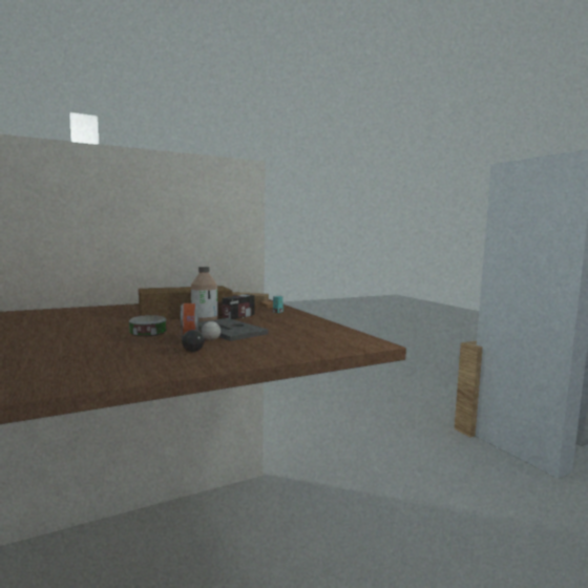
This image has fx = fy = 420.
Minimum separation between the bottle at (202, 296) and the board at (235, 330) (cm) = 2.6cm
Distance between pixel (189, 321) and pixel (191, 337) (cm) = 7.0cm
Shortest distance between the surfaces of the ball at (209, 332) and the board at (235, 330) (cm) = 1.0cm
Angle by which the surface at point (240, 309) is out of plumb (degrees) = 0 deg
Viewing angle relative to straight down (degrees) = 82 deg
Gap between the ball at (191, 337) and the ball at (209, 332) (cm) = 5.1cm
